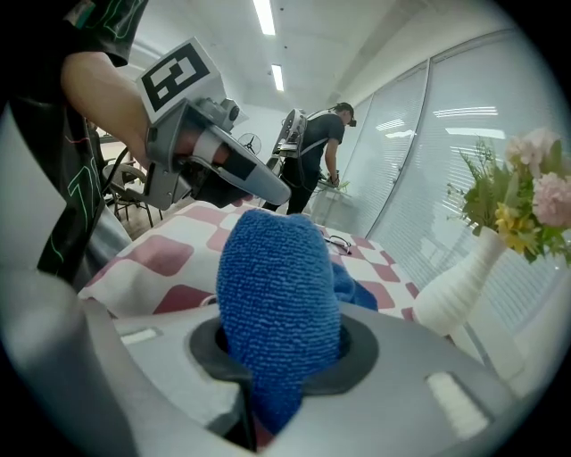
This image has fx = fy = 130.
Query: Taking depth into account, what's the distance between the spot at [230, 112] and the spot at [260, 126]? Reply in plain English.
Result: 165.2 inches
Query: distance from the cloth at [276, 295] to the spot at [269, 141]? Reply in plain English.
Result: Looks like 162.6 inches.
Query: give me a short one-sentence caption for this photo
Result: a gripper works over a checkered tablecloth beside a vase of flowers while a person stands in the background.
Query: Am I right that the cloth at [276, 295] is closer to the camera than the spot at [367, 249], or not?
Result: yes
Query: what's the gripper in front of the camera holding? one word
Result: cloth
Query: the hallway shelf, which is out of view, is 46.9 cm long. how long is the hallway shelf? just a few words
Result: 46.9 cm long
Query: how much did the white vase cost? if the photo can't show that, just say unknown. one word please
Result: unknown
